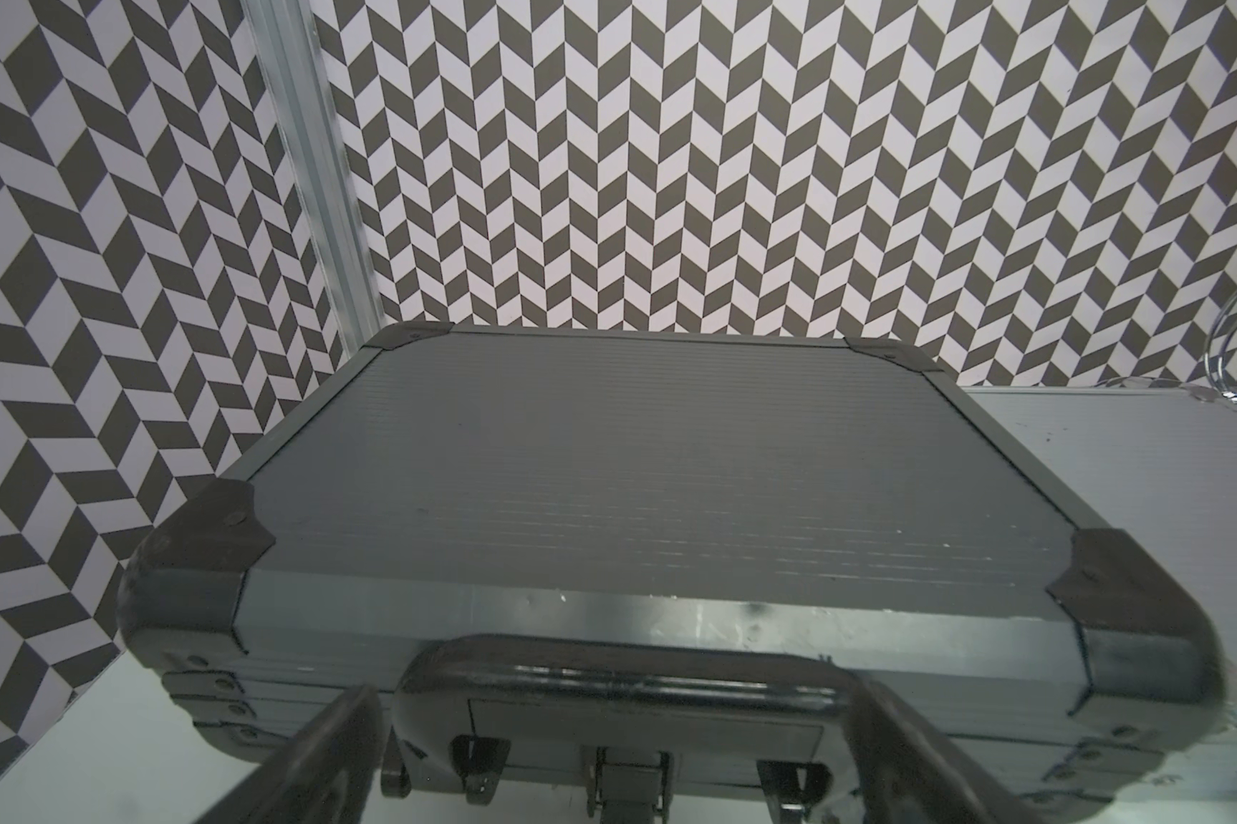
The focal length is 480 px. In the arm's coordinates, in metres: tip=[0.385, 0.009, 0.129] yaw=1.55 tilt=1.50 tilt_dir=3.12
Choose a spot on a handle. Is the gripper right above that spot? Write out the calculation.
Handle: at (621, 672)
Going straight down, the gripper lands at: (564, 714)
Error right in the picture ≈ 0.013 m
Error up in the picture ≈ 0.007 m
Picture right, in the arm's axes = (cos(yaw), sin(yaw)) = (cos(1.55), sin(1.55)) = (0.021, 1.000)
Picture up, in the arm's axes = (-sin(yaw), cos(yaw)) = (-1.000, 0.021)
Move = error right · picture right + error up · picture up = 0.013 · (0.021, 1.000) + 0.007 · (-1.000, 0.021) = (-0.007, 0.013) m
Goal = tip + move = (0.385, 0.009) + (-0.007, 0.013) = (0.378, 0.022) m
Distance to move = √((-0.007)² + 0.013²) = 0.015 m
Lined up (within 0.02 m)? 0.015 < 0.02, so yes
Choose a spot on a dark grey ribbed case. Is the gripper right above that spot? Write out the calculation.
Dark grey ribbed case: at (645, 471)
Going straight down, the gripper lands at: (564, 714)
Error right in the picture ≈ 0.029 m
Error up in the picture ≈ 0.085 m
Picture right, in the arm's axes = (cos(yaw), sin(yaw)) = (cos(1.55), sin(1.55)) = (0.021, 1.000)
Picture up, in the arm's axes = (-sin(yaw), cos(yaw)) = (-1.000, 0.021)
Move = error right · picture right + error up · picture up = 0.029 · (0.021, 1.000) + 0.085 · (-1.000, 0.021) = (-0.084, 0.031) m
Goal = tip + move = (0.385, 0.009) + (-0.084, 0.031) = (0.301, 0.040) m
Distance to move = √((-0.084)² + 0.031²) = 0.090 m
Lined up (within 0.02 m)? 0.090 ≥ 0.02, so no
